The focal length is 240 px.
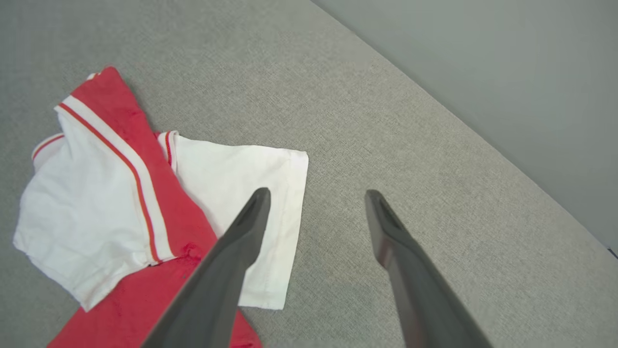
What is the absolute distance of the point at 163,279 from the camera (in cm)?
17.5

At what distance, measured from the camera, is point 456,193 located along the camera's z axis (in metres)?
0.24

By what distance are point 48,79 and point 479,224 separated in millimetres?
461

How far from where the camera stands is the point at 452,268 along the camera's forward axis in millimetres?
218

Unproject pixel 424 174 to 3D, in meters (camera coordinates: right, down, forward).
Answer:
(0.119, 0.002, 0.242)

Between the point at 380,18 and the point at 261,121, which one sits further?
the point at 380,18

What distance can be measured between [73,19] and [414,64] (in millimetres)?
518

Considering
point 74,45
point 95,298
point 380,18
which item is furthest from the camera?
point 380,18

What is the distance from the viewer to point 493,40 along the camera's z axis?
1.175 ft

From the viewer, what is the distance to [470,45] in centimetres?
38.8

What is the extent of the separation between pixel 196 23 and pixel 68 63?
5.39 inches

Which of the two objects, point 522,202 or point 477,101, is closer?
point 522,202

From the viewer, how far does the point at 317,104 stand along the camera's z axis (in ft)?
0.81

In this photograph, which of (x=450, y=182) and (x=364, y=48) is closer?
(x=450, y=182)

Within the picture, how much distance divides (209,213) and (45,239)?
12.6 cm

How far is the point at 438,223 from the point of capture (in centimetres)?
22.9

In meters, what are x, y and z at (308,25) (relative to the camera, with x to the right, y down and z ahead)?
(0.001, -0.176, 0.281)

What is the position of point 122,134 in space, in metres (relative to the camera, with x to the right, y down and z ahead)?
(-0.159, -0.033, 0.200)

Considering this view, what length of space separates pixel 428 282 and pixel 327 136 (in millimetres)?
187

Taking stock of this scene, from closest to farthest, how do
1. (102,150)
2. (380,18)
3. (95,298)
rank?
(95,298), (102,150), (380,18)

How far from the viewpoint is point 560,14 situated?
10.96 inches

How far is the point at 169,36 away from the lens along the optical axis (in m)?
0.25

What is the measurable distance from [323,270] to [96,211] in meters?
0.20
